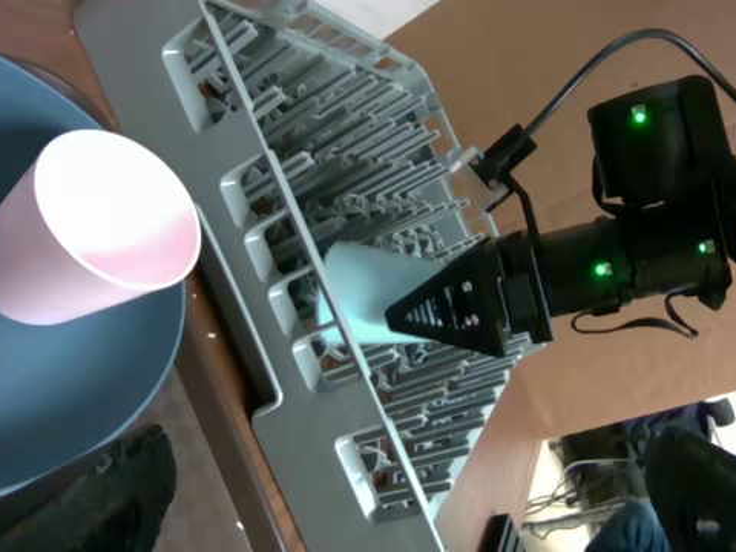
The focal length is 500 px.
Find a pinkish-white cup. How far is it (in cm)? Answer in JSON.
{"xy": [78, 206], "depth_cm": 23.6}
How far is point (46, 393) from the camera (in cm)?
23.7
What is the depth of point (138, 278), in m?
0.22
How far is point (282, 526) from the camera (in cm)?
34.2
